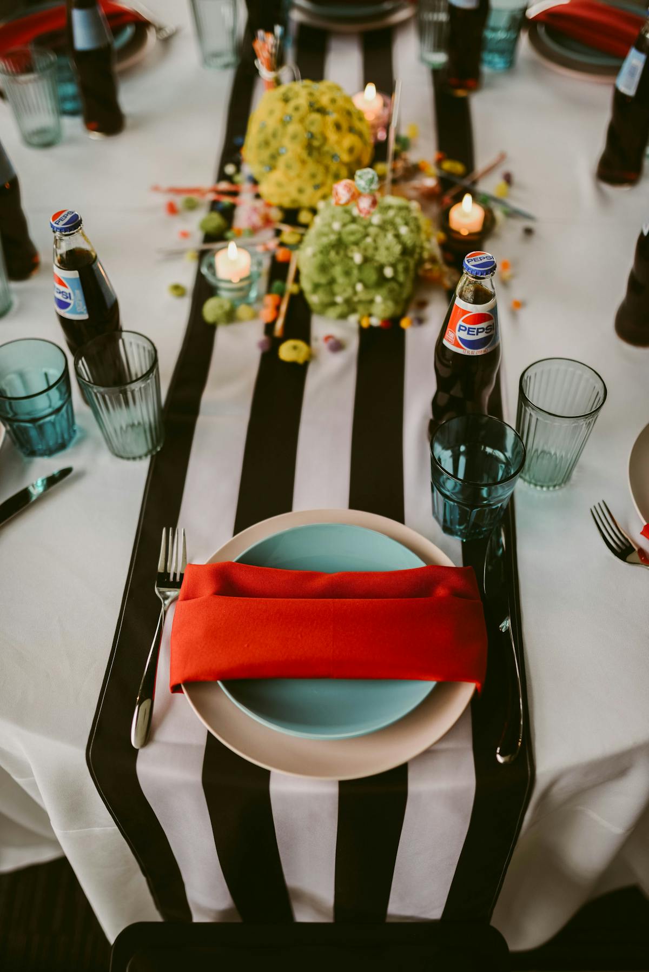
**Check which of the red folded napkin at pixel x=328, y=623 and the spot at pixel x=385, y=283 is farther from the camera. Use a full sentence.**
From the camera's viewpoint, the farther of the red folded napkin at pixel x=328, y=623 and the spot at pixel x=385, y=283 is the spot at pixel x=385, y=283.

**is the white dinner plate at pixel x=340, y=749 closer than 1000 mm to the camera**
yes

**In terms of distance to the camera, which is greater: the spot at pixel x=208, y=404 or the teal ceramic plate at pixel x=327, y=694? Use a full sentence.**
Comparing how far the spot at pixel x=208, y=404 and the teal ceramic plate at pixel x=327, y=694 are from the camera, the farther is the spot at pixel x=208, y=404.

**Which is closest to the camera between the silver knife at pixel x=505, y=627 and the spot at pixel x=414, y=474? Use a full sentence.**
Of the silver knife at pixel x=505, y=627 and the spot at pixel x=414, y=474, the one in front from the camera's view is the silver knife at pixel x=505, y=627.

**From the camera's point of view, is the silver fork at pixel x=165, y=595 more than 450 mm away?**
yes

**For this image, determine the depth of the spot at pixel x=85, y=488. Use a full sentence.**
Relative to the camera, the spot at pixel x=85, y=488 sits at a depth of 1063 mm.

